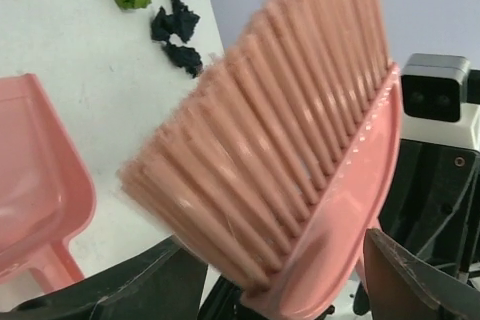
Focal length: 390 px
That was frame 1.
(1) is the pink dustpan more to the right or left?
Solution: left
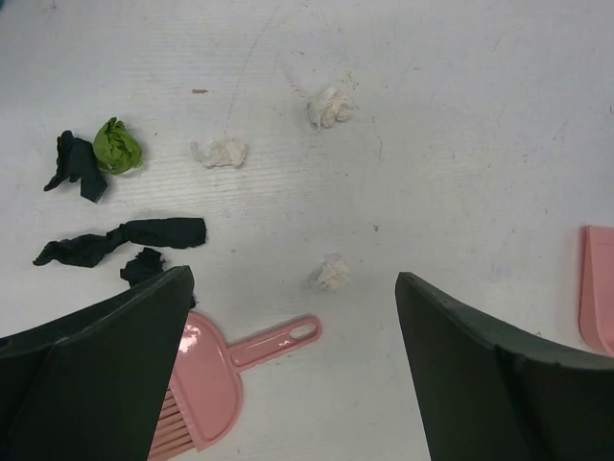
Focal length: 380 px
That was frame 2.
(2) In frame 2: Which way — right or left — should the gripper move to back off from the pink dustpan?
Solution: left
